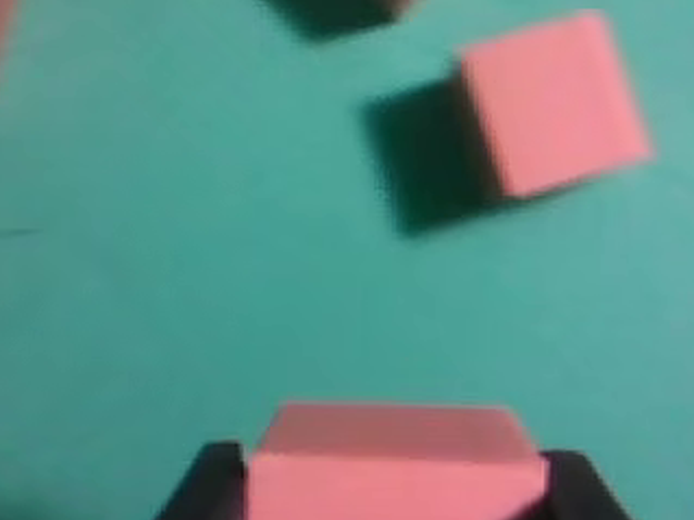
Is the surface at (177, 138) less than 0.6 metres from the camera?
yes
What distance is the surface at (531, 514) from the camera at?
Estimated at 10.3 centimetres.
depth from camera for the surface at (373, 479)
Its depth is about 10.2 centimetres.
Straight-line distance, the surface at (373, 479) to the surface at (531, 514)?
Roughly 1.6 centimetres in a straight line.
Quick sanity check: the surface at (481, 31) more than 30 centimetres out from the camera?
no
